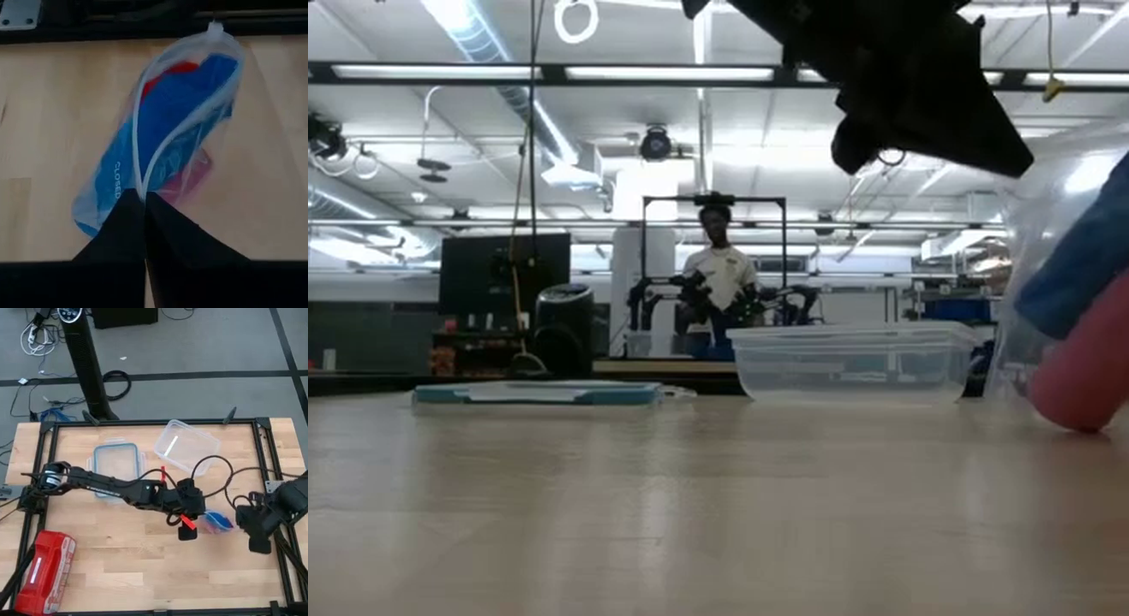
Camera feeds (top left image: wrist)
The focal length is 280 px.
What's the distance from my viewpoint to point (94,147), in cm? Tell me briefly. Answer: The z-distance from the camera to point (94,147) is 28cm.
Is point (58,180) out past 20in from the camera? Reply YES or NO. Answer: NO
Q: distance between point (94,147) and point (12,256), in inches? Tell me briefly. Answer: Between point (94,147) and point (12,256), the distance is 5in.
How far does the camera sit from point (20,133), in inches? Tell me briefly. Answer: The distance from the camera to point (20,133) is 11in.
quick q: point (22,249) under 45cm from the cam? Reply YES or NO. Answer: YES
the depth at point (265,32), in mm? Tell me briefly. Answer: From the lens, point (265,32) is about 381mm away.
